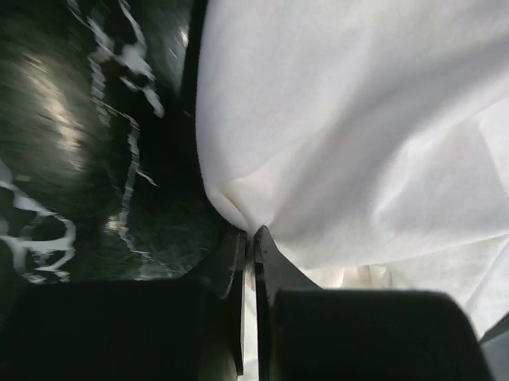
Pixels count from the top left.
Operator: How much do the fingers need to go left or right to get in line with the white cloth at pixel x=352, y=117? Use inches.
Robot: right 1.9
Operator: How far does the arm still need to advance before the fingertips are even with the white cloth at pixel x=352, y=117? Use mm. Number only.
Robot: 45
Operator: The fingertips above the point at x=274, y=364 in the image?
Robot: yes
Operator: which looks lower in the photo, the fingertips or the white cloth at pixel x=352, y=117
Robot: the fingertips
